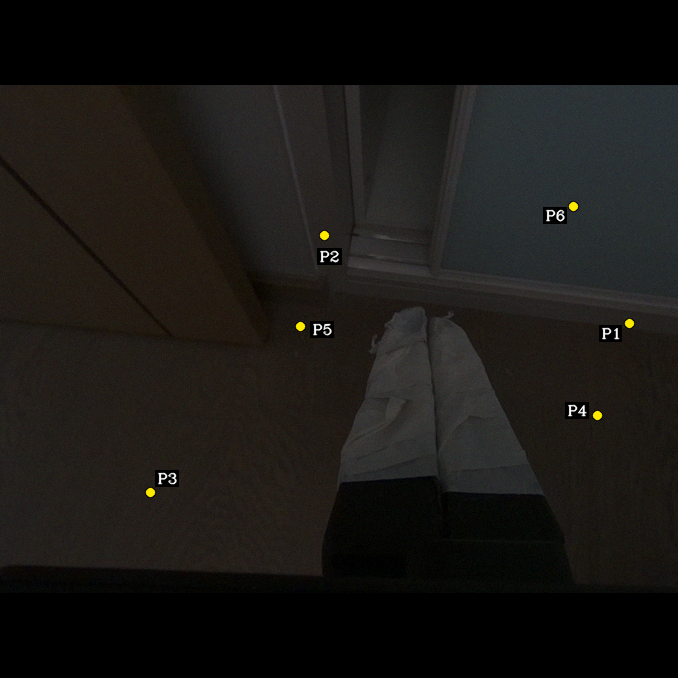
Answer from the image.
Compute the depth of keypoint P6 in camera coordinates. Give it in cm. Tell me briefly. Close to 57.1 cm.
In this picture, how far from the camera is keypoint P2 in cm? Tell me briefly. Roughly 69.1 cm.
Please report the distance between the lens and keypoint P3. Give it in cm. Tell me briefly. About 72.4 cm from the camera.
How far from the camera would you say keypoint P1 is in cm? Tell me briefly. 76.3 cm, roughly.
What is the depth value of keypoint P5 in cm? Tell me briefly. Keypoint P5 sits about 81.9 cm away.
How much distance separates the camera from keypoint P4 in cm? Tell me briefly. About 71.4 cm from the camera.
